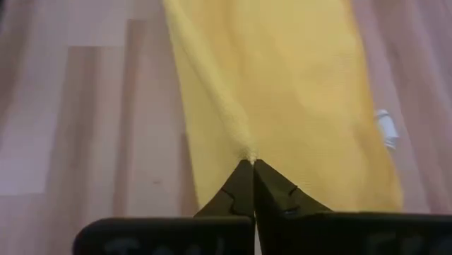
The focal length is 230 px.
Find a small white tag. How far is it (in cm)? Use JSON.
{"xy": [384, 126], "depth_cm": 17.7}
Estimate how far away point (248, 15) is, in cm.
19.4
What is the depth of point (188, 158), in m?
0.159
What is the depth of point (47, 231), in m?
0.140
